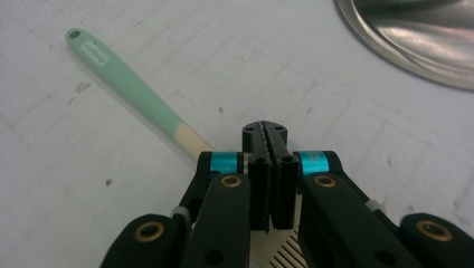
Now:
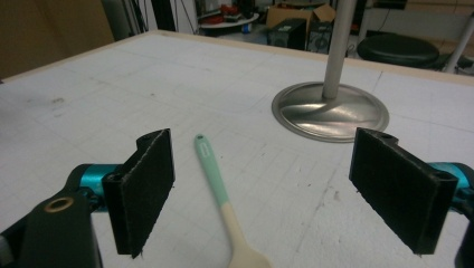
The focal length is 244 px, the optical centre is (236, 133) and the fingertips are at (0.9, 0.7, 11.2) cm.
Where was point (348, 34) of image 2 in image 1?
out of view
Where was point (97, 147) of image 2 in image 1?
out of view
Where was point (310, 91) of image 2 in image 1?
out of view
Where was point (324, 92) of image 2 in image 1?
out of view
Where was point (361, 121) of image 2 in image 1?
out of view
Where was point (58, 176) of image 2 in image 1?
out of view
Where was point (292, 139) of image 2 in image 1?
[375, 74]
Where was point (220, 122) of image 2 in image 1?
[224, 19]
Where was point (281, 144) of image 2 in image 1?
[349, 87]
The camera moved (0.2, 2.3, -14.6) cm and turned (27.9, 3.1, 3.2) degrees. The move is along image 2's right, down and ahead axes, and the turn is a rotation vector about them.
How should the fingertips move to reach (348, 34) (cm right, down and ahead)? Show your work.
Match in image 1: out of view, so can't triangulate
Depth ≈ 26.1 cm
Right of the camera ≈ 12.0 cm
Down from the camera ≈ -10.8 cm
From the fingertips = (right, down, depth) - fingertips = (12.0, -10.8, 26.1) - (0.9, 0.7, 11.2) = (11.1, -11.5, 14.9) cm
Between the fingers? no
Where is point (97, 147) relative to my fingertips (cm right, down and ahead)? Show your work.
Match in image 1: out of view, so can't triangulate
Depth ≈ 28.9 cm
Right of the camera = (x - centre x) · depth / focal length = (97 - 236) · 28.9 / 244 = -16.5 cm
Down from the camera = (y - centre y) · depth / focal length = (147 - 133) · 28.9 / 244 = 1.7 cm
From the fingertips = (right, down, depth) - fingertips = (-16.5, 1.7, 28.9) - (0.9, 0.7, 11.2) = (-17.4, 1.0, 17.7) cm
Between the fingers? no
